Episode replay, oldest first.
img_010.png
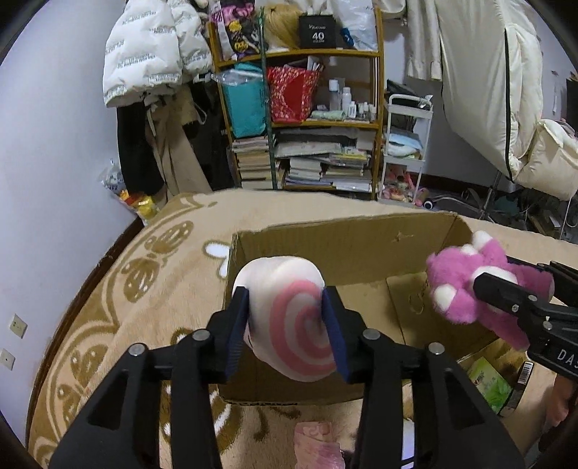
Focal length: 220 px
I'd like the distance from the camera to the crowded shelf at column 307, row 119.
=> ~33.8 inches
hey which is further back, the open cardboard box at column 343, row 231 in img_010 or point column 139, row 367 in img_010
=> the open cardboard box at column 343, row 231 in img_010
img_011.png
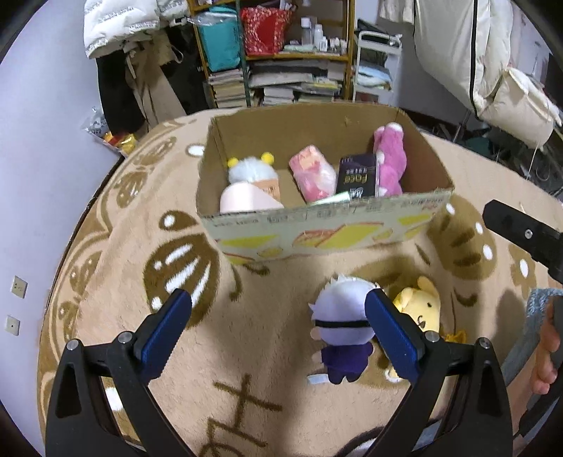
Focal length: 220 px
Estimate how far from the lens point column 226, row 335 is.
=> ~8.2 inches
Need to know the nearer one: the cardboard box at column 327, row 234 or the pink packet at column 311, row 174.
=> the cardboard box
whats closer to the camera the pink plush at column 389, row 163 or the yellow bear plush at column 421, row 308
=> the yellow bear plush
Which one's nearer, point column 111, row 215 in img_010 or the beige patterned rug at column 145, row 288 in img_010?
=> the beige patterned rug at column 145, row 288 in img_010
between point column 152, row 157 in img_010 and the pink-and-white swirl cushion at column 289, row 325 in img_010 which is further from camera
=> point column 152, row 157 in img_010
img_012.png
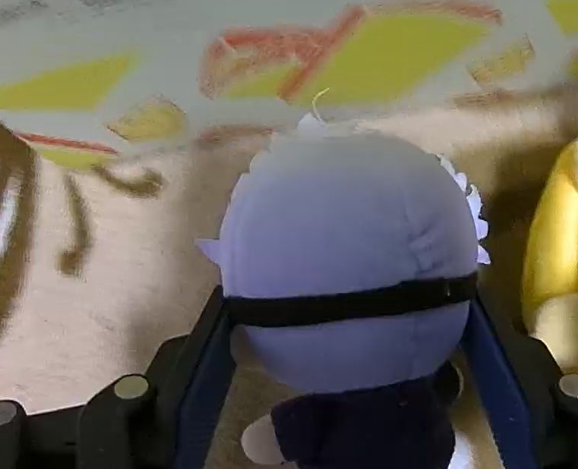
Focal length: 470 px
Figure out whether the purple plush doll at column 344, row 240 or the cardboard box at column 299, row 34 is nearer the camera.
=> the purple plush doll
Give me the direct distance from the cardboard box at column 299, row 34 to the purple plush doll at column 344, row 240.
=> ~2.4 inches
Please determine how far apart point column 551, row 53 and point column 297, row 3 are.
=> ~3.9 inches
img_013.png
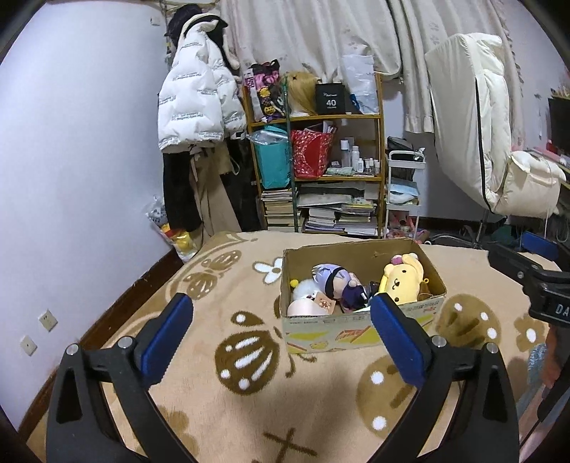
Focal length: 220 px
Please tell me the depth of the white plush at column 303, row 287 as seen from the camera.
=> ~14.6 inches
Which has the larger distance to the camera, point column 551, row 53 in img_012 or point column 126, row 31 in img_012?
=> point column 551, row 53 in img_012
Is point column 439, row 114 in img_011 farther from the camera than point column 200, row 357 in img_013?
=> yes
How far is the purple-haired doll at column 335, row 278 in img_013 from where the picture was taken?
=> ~13.3 inches
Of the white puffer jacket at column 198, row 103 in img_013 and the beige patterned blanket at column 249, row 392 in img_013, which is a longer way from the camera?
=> the white puffer jacket
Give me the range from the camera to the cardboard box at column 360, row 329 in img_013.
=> ~10.6 inches
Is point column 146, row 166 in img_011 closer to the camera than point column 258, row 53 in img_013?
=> yes
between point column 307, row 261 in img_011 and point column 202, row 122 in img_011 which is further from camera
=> point column 202, row 122 in img_011
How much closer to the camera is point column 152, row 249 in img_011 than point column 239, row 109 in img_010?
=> 21.2 inches
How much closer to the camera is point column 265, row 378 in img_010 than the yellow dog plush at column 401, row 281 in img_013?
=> 3.3 inches
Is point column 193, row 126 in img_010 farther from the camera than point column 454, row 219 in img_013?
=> no
